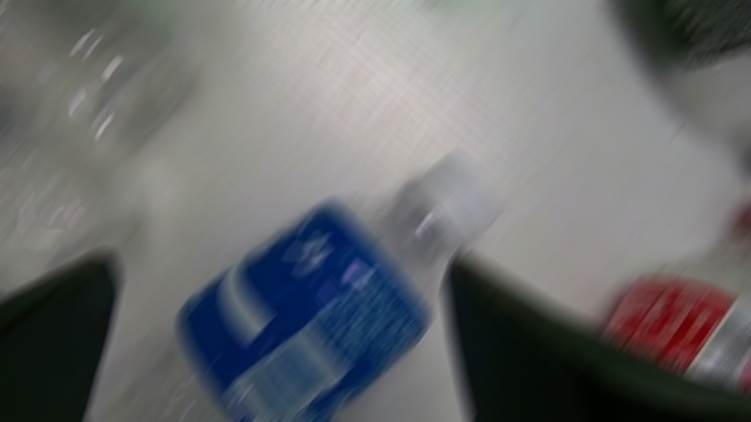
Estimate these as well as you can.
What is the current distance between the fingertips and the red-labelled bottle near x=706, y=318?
15.6 centimeters
